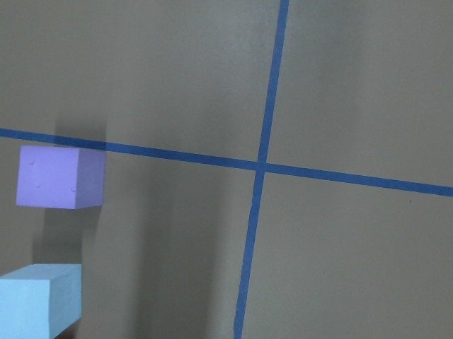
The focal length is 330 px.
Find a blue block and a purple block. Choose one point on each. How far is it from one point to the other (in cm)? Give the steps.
Blue block: pixel (39, 293), depth ≈ 31.5 cm
Purple block: pixel (59, 176), depth ≈ 32.2 cm
Offset in the image plane ≈ 11.4 cm
Depth offset = 32.2 − 31.5 = 0.7 cm
Straight-line distance = √(offset in the image plane² + depth offset²) = √(11.4² + 0.7²) = 11.4 cm
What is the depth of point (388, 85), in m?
0.365
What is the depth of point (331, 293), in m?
0.362
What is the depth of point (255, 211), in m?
0.370
